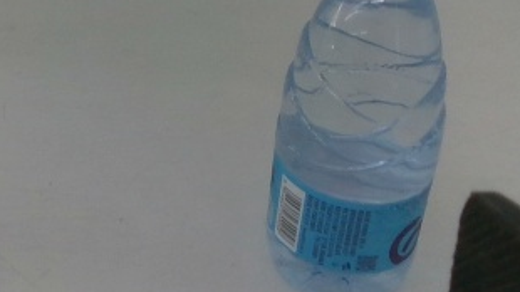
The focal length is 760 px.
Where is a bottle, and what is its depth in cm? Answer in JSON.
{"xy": [359, 125], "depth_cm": 26.9}
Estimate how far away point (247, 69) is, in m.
0.484
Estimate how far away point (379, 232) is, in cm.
28.6
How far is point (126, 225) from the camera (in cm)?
35.4
